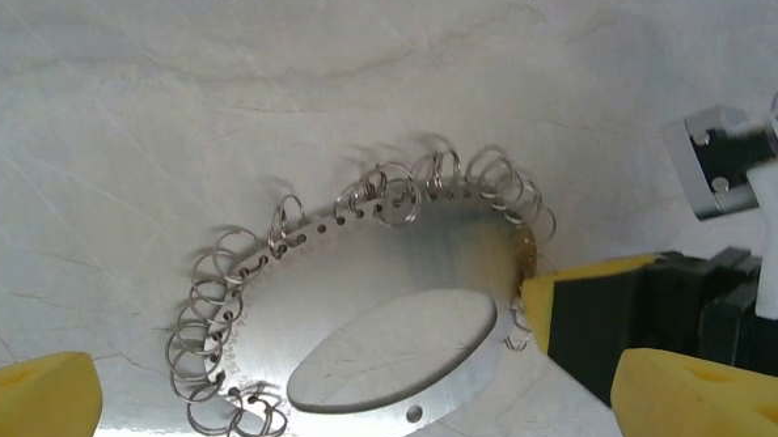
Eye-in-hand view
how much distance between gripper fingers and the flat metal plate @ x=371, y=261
15.1 centimetres.
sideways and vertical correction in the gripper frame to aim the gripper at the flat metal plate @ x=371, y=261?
Right 0.9 centimetres; down 6.8 centimetres.
